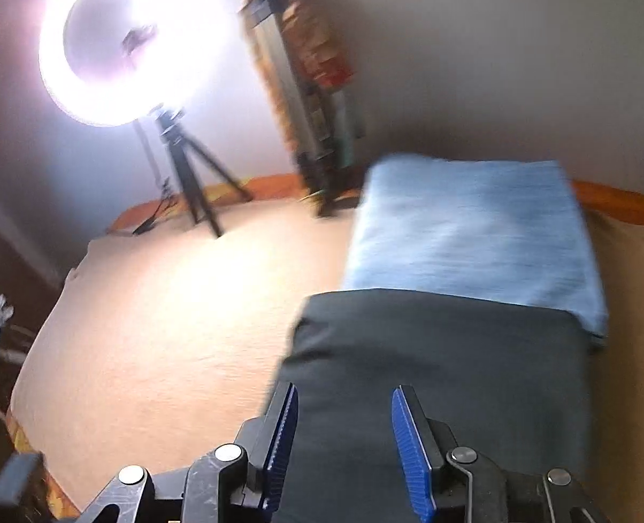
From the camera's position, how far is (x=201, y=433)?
0.28m

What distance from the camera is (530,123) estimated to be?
0.33 m

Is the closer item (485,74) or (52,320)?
(485,74)

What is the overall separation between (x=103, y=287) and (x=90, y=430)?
28.5 centimetres

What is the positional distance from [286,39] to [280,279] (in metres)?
0.28

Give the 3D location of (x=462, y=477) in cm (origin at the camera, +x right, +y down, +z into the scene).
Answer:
(3.3, 4.9, 6.1)

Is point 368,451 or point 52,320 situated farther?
point 52,320

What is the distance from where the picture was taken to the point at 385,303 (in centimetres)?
23.7

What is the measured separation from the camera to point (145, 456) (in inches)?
10.82

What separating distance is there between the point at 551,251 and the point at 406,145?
0.831ft

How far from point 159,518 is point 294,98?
1.325ft

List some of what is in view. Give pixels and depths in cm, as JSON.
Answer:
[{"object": "folded light blue garment", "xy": [476, 234], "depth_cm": 28.3}, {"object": "tripod", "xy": [184, 164], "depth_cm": 43.3}]

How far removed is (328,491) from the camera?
175mm

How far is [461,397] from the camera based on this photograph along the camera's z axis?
0.18m

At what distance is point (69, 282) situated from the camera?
2.026ft

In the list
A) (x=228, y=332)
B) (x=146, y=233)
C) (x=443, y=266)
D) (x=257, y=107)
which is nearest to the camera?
(x=443, y=266)

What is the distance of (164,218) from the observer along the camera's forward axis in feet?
1.96

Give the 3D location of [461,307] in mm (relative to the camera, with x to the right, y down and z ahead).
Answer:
(96, 30, 215)
